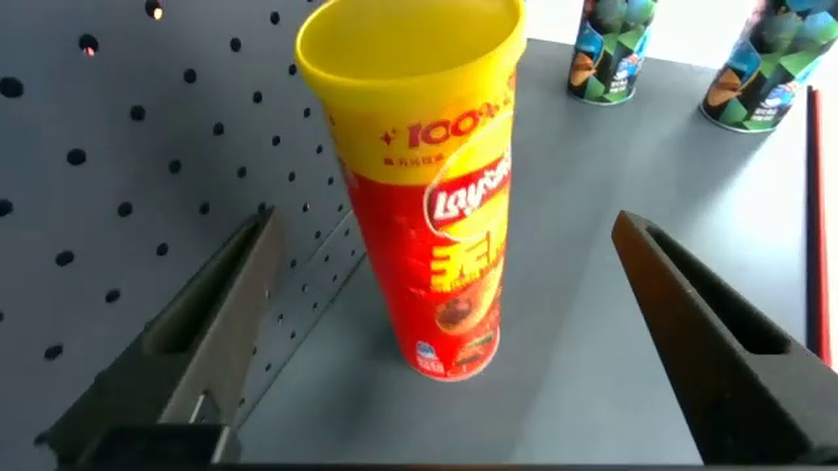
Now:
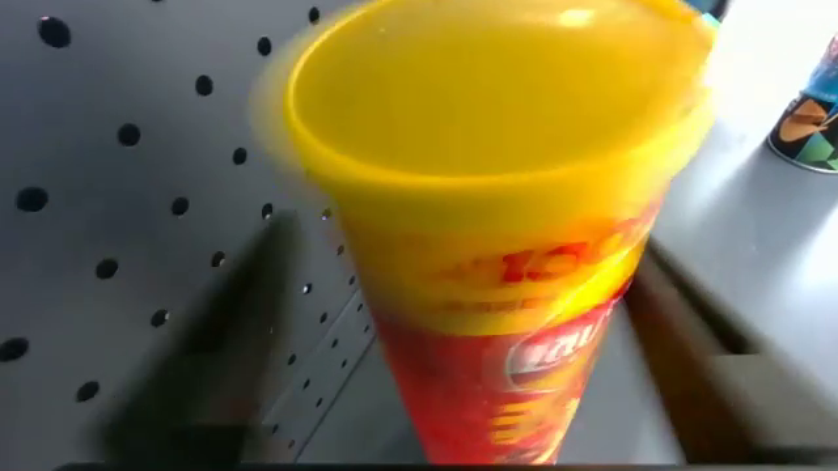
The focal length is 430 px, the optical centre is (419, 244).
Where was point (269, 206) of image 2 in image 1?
[277, 138]
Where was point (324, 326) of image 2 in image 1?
[318, 241]
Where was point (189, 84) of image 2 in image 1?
[225, 44]
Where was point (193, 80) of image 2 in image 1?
[228, 41]
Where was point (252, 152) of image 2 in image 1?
[266, 96]
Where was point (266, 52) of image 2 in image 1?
[276, 21]
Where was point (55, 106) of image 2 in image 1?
[149, 55]
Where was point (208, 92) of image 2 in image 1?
[239, 48]
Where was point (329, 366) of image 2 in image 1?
[322, 277]
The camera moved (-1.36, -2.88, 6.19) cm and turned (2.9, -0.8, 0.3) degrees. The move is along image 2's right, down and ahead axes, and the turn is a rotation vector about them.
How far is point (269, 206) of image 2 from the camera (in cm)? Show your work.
Match in image 1: (277, 138)
Lens distortion: small
With the camera's turn undone = (277, 138) rotated by (-2.9, 0.8, -0.3) degrees = (285, 162)
Disparity in y = 162 - 206 = -44 px
Pixels from centre = 162 - 244 = -82 px
Depth = (focal length * move down - pixels from centre * move ahead) / disparity = (430 * (-2.88) - (-82) * 6.19) / (-44) = (-1238.4 - (-507.58)) / (-44) = -730.82 / (-44) = 16.6 cm
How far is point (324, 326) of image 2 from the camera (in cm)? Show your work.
Match in image 1: (318, 241)
Lens distortion: small
With the camera's turn undone = (318, 241) rotated by (-2.9, 0.8, -0.3) degrees = (324, 263)
Disparity in y = 263 - 326 = -63 px
Pixels from centre = 263 - 244 = 19 px
Depth = (focal length * move down - pixels from centre * move ahead) / disparity = (430 * (-2.88) - 19 * 6.19) / (-63) = (-1238.4 - 117.61) / (-63) = -1356.01 / (-63) = 21.5 cm
